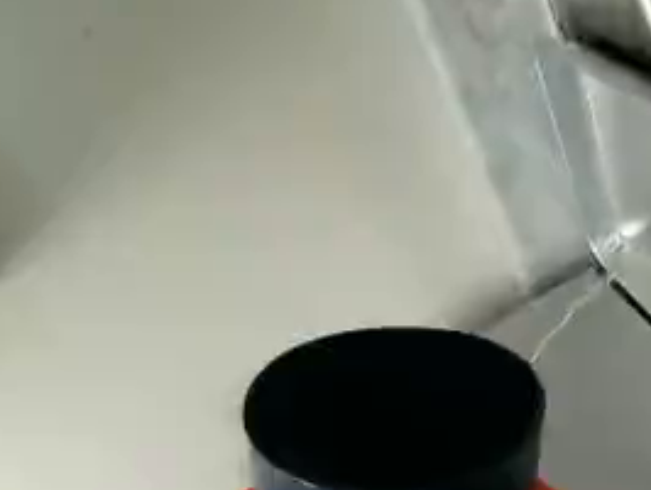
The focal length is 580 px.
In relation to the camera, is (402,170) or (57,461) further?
(57,461)

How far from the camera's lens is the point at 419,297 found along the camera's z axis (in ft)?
2.082

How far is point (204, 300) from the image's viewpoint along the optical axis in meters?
0.586

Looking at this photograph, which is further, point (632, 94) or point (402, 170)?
point (402, 170)

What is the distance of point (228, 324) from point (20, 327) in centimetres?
18.3

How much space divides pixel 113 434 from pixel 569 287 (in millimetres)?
508

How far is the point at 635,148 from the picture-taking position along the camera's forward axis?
1.441 feet

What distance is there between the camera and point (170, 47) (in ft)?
1.592

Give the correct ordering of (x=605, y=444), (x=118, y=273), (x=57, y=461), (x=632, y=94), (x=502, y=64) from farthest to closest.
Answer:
(x=57, y=461) → (x=118, y=273) → (x=502, y=64) → (x=605, y=444) → (x=632, y=94)

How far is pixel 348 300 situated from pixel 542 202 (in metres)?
0.214

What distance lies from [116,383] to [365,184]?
12.69 inches

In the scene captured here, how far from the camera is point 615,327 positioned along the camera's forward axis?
1.657 ft

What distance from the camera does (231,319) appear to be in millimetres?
603

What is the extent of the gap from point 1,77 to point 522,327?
0.464m

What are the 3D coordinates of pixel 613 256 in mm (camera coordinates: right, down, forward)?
(283, 9, 567)

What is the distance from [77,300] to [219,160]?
0.184 meters

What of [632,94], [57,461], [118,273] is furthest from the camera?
[57,461]

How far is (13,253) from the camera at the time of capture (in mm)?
534

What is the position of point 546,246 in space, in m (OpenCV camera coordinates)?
(0.225, 0.000, 0.596)

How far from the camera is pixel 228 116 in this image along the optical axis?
514mm

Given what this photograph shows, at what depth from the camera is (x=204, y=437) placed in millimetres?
670

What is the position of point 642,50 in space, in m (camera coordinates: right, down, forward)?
(0.197, -0.119, 0.383)

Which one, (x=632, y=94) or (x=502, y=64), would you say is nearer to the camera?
(x=632, y=94)
